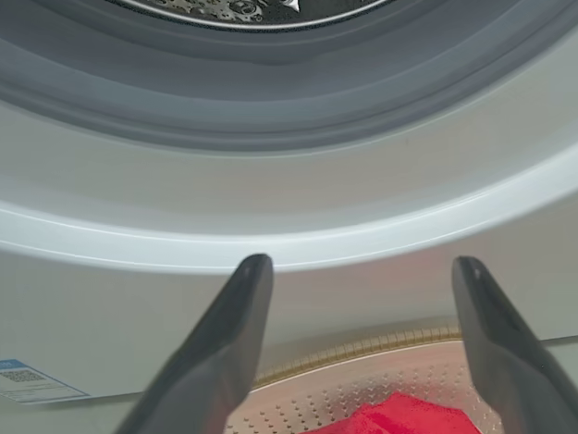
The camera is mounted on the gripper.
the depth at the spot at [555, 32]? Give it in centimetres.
Somewhere near 15.8 cm.
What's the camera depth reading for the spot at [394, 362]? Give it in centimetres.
31.7 cm or so.
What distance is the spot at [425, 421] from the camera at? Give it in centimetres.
About 30.8 cm from the camera.
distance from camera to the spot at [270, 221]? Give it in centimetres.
Around 25.4 cm.
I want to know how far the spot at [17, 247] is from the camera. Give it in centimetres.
It's 23.3 cm away.
